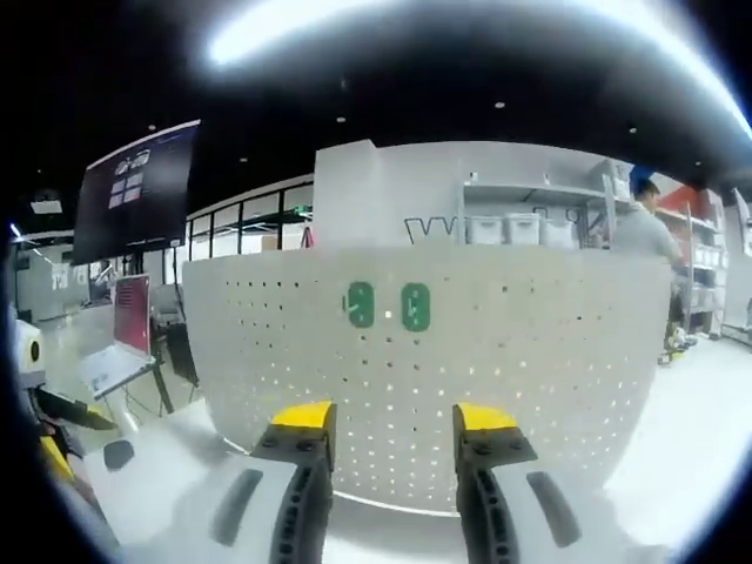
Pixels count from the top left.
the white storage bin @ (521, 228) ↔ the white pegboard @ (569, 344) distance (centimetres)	194.3
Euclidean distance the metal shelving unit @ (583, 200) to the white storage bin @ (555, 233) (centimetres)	73.9
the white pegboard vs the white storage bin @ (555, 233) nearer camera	white pegboard
